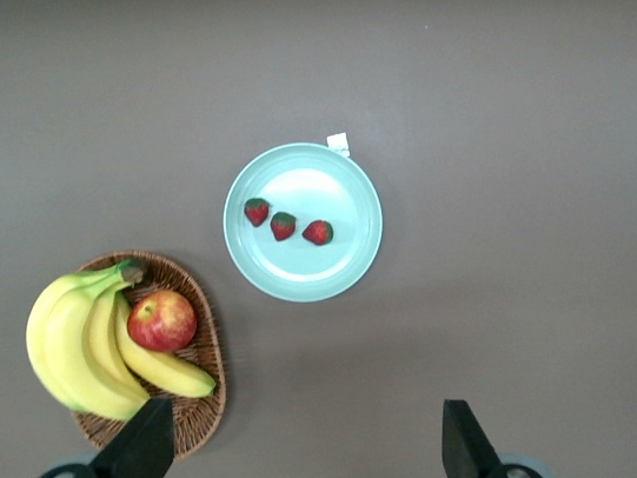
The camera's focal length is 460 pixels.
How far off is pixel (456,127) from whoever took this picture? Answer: 57.7cm.
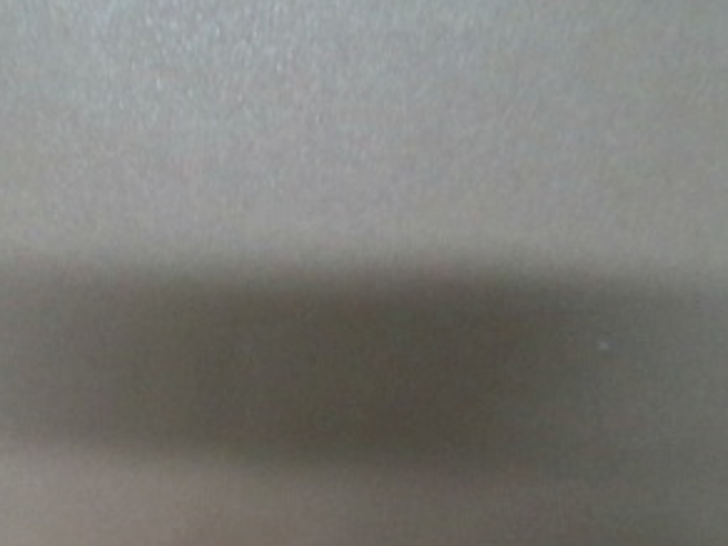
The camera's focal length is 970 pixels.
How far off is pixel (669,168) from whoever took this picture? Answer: 15.3cm.
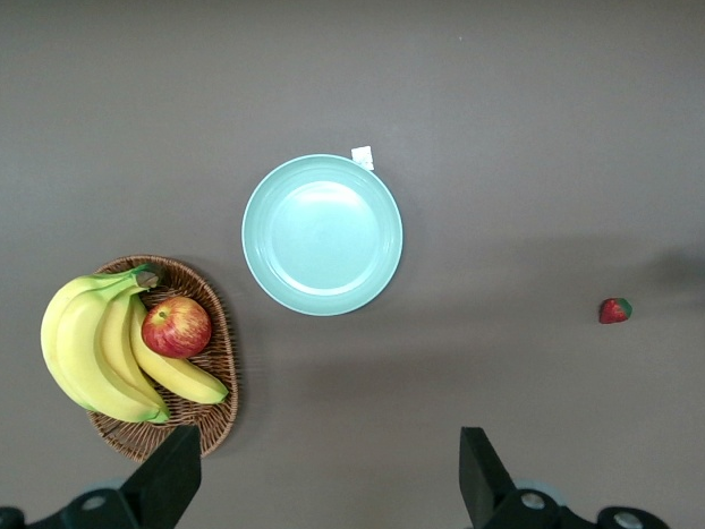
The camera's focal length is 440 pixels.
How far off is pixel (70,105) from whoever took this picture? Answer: 56.7cm.
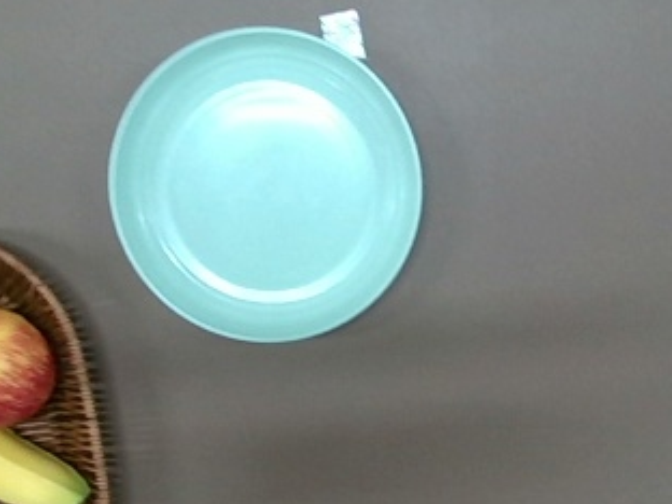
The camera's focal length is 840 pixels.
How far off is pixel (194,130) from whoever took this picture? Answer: 54.7cm.
